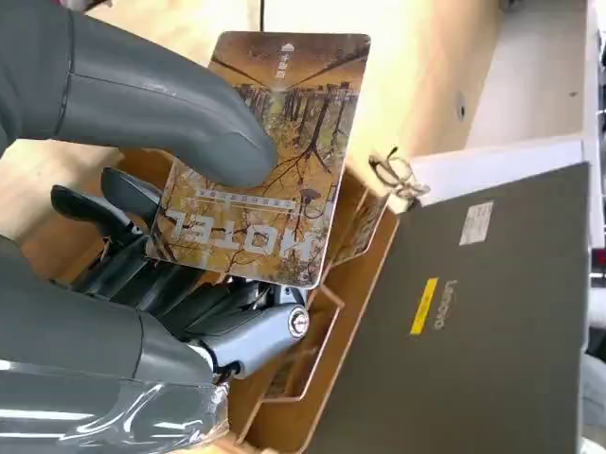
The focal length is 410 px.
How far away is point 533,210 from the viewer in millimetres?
436

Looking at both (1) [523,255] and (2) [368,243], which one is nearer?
(2) [368,243]

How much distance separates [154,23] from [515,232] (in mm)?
389

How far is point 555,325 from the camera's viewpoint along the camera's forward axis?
0.336 m

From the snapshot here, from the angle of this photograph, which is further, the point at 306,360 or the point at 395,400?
the point at 395,400

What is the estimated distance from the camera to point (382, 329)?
45.3 centimetres

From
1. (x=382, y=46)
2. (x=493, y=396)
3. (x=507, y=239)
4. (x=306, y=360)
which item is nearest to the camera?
(x=306, y=360)

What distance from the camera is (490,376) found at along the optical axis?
337 mm

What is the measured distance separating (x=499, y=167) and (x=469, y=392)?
383 mm

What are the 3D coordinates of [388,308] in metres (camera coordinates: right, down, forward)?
(0.096, 0.093, 0.472)

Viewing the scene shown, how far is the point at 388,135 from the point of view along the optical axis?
2.144ft

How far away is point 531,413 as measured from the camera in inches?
11.73

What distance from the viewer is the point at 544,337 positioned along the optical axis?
334mm

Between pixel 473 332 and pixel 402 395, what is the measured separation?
85 mm

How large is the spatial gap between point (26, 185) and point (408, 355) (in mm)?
352

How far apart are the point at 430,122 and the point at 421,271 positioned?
443 millimetres

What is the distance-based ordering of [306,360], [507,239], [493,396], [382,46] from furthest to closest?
[382,46]
[507,239]
[493,396]
[306,360]

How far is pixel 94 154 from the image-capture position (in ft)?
0.911

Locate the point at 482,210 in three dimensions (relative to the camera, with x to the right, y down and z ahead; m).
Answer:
(0.206, -0.019, 0.490)

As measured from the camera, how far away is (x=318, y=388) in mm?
236

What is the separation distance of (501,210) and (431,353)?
0.186 metres

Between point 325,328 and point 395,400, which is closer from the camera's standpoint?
point 325,328

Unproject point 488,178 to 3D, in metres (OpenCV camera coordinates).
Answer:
(0.274, -0.072, 0.633)
